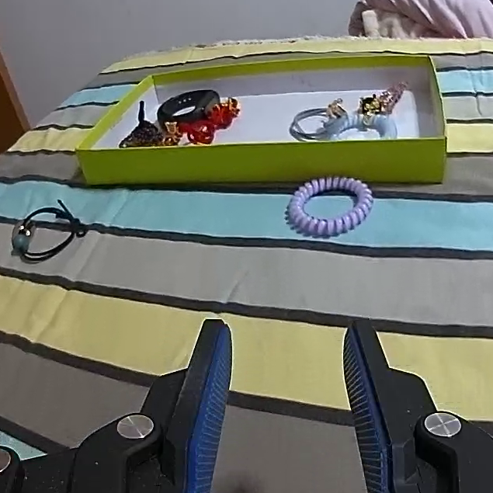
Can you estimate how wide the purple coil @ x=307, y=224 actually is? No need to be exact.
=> 2 inches.
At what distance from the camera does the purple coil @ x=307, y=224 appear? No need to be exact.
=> 11 inches.
